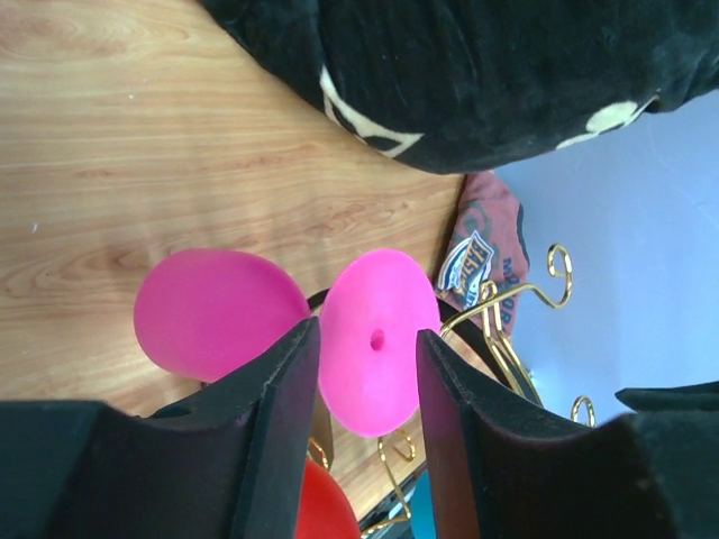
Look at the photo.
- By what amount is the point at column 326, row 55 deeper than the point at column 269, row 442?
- The gap is 12.2 inches.
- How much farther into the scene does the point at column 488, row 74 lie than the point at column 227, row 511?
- The point at column 488, row 74 sits 11.6 inches further back.
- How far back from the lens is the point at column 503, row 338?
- I'd say 10.5 inches.
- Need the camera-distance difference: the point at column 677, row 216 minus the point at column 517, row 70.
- I'd say 12.1 inches.
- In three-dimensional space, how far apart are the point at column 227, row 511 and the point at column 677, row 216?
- My estimate is 30.8 inches.
